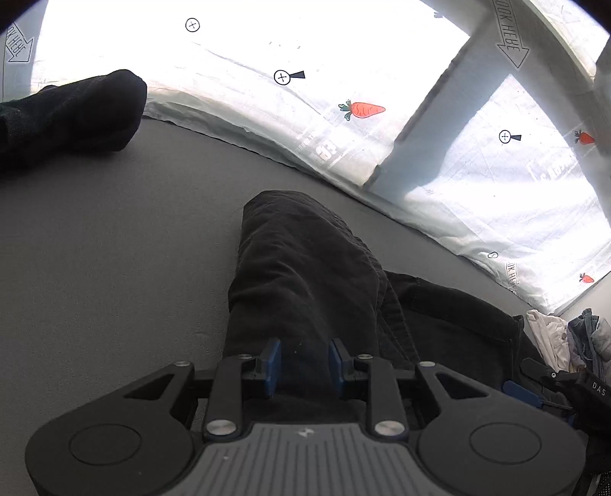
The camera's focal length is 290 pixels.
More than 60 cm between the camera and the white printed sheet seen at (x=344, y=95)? nope
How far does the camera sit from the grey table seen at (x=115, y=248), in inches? 9.0 in
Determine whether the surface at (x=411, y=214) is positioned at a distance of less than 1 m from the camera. yep
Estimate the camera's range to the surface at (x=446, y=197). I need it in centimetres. 48.3 cm
